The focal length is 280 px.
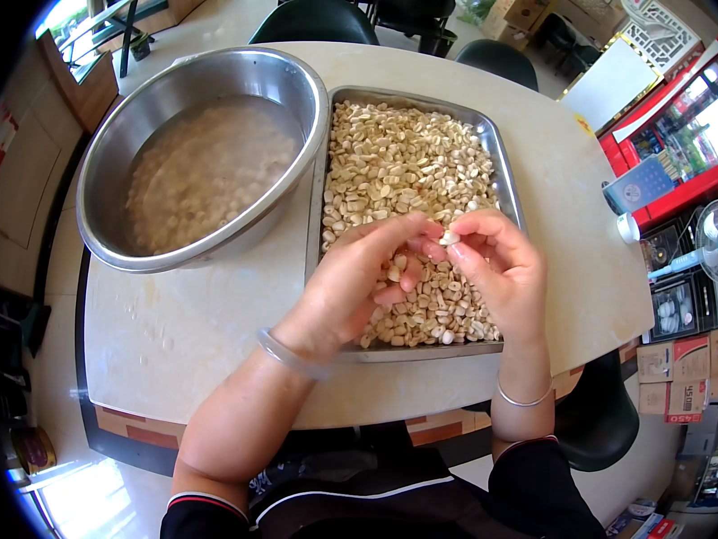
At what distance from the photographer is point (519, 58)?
53.7cm

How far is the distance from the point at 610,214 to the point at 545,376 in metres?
0.518

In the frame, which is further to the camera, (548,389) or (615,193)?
(615,193)

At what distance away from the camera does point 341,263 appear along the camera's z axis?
0.643 feet

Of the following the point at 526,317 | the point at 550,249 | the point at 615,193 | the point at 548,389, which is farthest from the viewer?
the point at 615,193

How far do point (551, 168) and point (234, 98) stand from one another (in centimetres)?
58.1

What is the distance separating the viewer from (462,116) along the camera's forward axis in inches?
15.81

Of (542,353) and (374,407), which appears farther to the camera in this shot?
(374,407)

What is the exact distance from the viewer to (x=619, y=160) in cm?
128.2

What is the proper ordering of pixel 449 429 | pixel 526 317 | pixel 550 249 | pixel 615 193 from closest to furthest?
pixel 526 317 → pixel 550 249 → pixel 615 193 → pixel 449 429

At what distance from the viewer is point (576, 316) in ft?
1.134

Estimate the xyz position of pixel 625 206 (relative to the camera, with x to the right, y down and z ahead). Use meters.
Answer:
(0.656, -0.163, 0.426)

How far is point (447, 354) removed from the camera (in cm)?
27.6

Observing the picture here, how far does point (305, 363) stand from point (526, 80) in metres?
0.909

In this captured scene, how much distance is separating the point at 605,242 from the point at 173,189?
76.3 centimetres

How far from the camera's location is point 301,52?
1.398 feet

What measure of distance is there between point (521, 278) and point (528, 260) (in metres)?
0.016

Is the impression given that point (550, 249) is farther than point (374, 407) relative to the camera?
Yes

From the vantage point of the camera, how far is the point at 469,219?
7.81 inches

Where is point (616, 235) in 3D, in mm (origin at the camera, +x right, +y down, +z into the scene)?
(598, -84, 428)

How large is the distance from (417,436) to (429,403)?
0.810m

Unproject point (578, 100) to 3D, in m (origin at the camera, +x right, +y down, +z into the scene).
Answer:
(1.741, -1.404, 1.374)

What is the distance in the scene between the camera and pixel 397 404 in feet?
0.928
